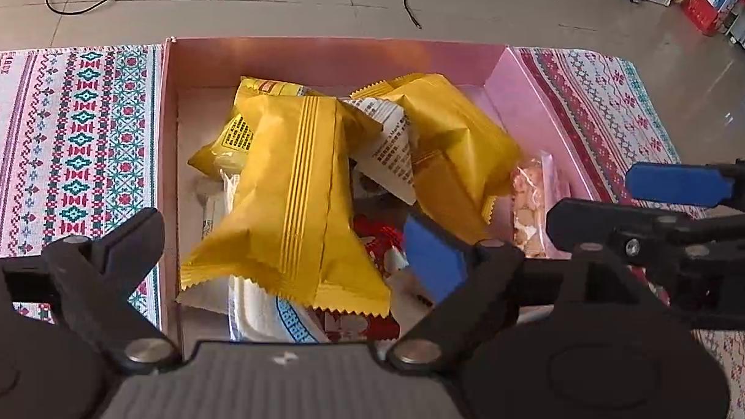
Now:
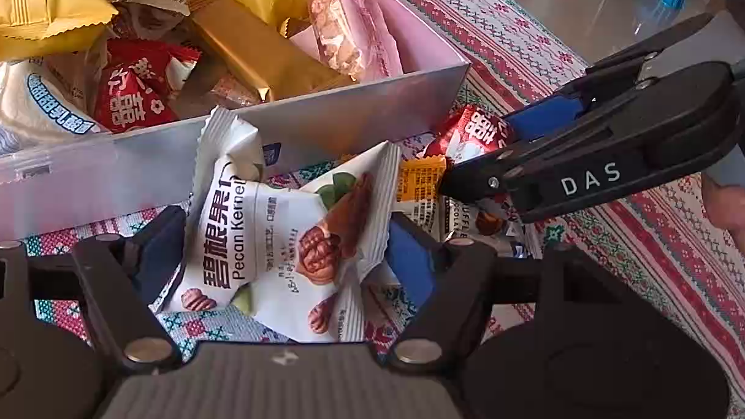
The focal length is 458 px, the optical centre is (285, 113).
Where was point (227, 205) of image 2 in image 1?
out of view
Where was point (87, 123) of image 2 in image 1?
hidden
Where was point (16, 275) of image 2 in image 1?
on the gripper
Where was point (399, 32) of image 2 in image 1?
hidden
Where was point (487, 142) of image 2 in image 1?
hidden
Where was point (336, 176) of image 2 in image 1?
out of view
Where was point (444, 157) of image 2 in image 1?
hidden
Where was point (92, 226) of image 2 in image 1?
hidden
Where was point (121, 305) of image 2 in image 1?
on the gripper
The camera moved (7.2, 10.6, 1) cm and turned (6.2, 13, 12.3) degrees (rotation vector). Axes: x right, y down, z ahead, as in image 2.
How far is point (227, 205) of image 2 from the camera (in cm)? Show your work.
Same point in image 1: out of view, so can't triangulate
Depth ≈ 13.1 cm
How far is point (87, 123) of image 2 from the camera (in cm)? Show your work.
Same point in image 1: hidden, so can't triangulate
Depth ≈ 14.6 cm
